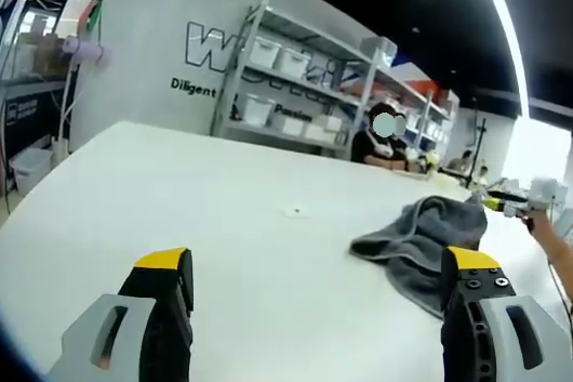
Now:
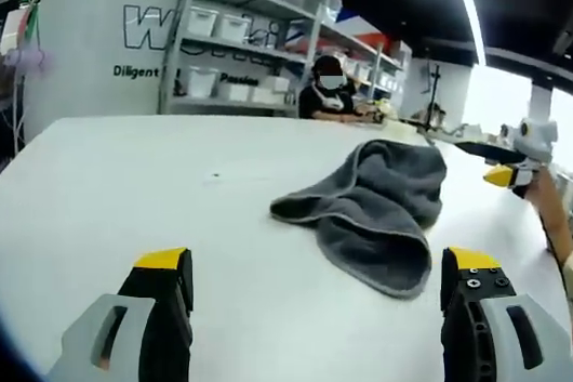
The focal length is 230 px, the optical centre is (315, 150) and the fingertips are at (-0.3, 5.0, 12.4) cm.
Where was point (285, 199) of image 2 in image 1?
[363, 240]
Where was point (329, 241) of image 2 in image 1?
[396, 276]
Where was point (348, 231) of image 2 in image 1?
[413, 268]
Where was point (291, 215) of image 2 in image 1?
[366, 253]
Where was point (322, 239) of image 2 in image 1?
[391, 274]
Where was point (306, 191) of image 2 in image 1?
[375, 234]
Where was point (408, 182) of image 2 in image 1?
[458, 234]
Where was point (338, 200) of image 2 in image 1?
[403, 244]
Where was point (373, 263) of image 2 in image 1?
[429, 294]
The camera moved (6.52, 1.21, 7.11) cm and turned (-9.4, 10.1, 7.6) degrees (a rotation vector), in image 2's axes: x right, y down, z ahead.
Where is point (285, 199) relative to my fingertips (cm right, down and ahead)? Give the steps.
In image 1: (363, 240)
Lens distortion: too large to triangulate
Depth by eye ≈ 27.9 cm
Right of the camera = (x − centre x) × depth ÷ focal length = (285 − 315) × 27.9 ÷ 230 = -3.6 cm
Down from the camera = (y − centre y) × depth ÷ focal length = (199 − 150) × 27.9 ÷ 230 = 5.9 cm
From the fingertips = (right, down, depth) − fingertips = (-3.6, 5.9, 27.9) − (-0.3, 5.0, 12.4) = (-3.3, 0.9, 15.5) cm
Would closing now pinch that exact spot? no
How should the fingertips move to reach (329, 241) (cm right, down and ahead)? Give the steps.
In image 1: (396, 276)
Lens distortion: too large to triangulate
Depth by eye ≈ 23.8 cm
Right of the camera ≈ 1.5 cm
Down from the camera ≈ 10.0 cm
From the fingertips = (right, down, depth) − fingertips = (1.5, 10.0, 23.8) − (-0.3, 5.0, 12.4) = (1.8, 5.0, 11.4) cm
Would closing now pinch that exact spot? no
